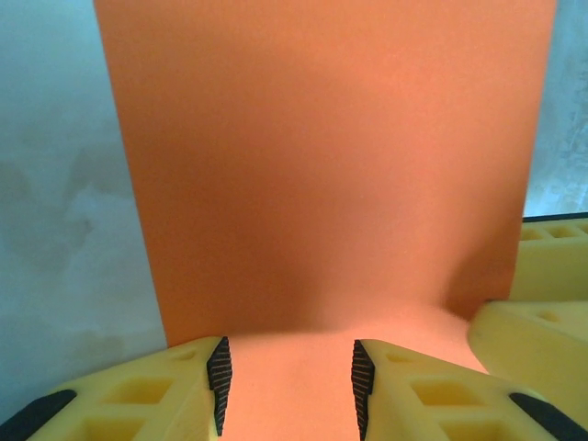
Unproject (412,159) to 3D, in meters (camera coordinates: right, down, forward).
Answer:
(0.033, -0.017, 0.097)

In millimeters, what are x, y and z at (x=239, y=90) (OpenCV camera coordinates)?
(-10, -27, 73)

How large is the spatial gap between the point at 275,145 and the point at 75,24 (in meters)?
0.041

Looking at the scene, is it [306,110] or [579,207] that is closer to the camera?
[306,110]

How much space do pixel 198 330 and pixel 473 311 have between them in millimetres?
89

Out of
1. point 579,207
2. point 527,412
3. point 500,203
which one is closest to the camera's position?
point 527,412

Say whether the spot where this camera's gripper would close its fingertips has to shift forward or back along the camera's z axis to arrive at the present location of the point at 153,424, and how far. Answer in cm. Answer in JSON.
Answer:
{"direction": "back", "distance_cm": 3.9}

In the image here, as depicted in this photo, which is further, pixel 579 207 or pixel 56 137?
pixel 579 207

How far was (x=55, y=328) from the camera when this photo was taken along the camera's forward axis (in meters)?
0.068

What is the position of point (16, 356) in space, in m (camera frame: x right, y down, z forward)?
(-0.050, 0.024, 0.065)

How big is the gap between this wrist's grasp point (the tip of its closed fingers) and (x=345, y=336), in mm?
23

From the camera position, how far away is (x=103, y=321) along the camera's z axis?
7.4cm

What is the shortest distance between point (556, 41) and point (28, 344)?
10.00 inches

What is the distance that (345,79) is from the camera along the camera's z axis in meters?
0.082

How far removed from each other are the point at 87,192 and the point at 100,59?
0.077 feet

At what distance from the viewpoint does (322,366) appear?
0.358 feet

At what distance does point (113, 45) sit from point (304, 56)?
0.121ft

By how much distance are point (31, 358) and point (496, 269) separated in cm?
12.6

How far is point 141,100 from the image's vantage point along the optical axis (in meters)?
0.067

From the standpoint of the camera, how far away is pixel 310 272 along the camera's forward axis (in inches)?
3.75

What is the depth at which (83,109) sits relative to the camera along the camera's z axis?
63 mm

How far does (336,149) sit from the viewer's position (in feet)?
0.285

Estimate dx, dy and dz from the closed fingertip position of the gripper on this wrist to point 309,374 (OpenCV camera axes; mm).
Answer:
(6, 11, 14)

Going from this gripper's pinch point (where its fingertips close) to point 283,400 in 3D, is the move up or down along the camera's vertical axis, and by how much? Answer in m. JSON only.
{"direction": "down", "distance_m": 0.018}

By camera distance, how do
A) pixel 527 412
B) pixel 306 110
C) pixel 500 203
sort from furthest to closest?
pixel 500 203, pixel 306 110, pixel 527 412

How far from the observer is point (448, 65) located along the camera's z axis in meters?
0.088

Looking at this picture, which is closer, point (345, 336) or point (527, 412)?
point (527, 412)
